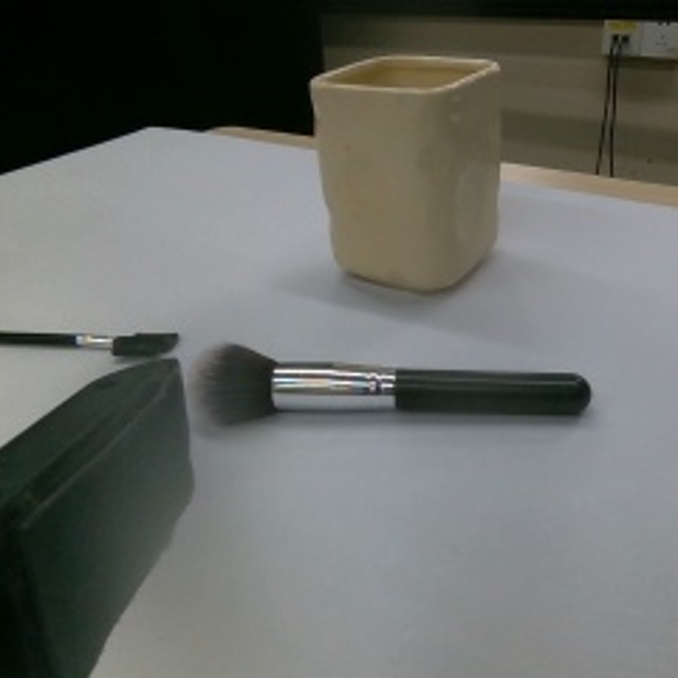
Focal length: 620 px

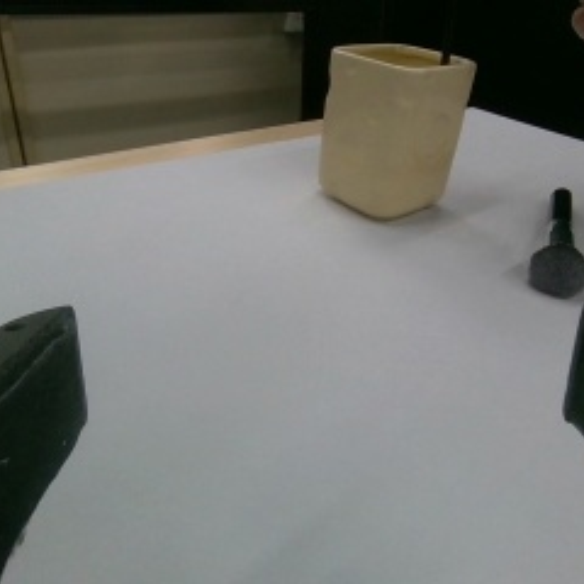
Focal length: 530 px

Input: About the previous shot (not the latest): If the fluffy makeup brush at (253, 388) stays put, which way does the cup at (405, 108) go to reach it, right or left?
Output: left
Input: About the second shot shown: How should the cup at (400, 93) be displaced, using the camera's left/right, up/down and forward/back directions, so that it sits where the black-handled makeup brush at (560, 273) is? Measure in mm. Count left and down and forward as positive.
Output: -91, +116, -23
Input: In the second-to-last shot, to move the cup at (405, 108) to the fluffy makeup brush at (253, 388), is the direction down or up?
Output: down
